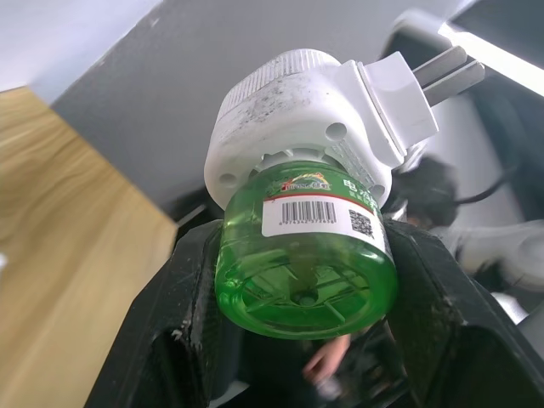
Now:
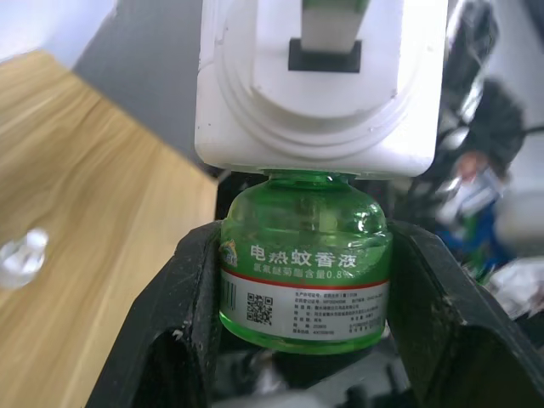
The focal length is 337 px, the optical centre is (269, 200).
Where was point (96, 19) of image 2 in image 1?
[83, 65]
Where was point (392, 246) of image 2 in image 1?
on the gripper
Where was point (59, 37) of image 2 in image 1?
[45, 78]
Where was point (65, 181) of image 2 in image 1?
[28, 210]
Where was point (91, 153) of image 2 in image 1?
[58, 186]
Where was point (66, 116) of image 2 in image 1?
[40, 149]
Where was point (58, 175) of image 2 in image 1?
[22, 203]
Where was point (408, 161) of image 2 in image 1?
moved
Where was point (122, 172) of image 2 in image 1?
[85, 207]
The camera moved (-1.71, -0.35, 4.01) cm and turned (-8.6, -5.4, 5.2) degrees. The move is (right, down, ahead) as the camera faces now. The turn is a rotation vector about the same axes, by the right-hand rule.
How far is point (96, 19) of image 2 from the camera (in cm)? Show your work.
Same point in image 1: (83, 65)
Lens distortion: small
With the camera's turn undone = (83, 65) rotated by (8.6, 5.4, -5.2) degrees = (98, 28)
Parallax in y = 28 - 19 = 9 px, too small to triangulate
Estimated depth ≈ 60.7 cm
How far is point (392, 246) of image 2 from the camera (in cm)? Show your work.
Same point in image 1: it moves with the camera, so can't triangulate
Estimated depth ≈ 8.0 cm
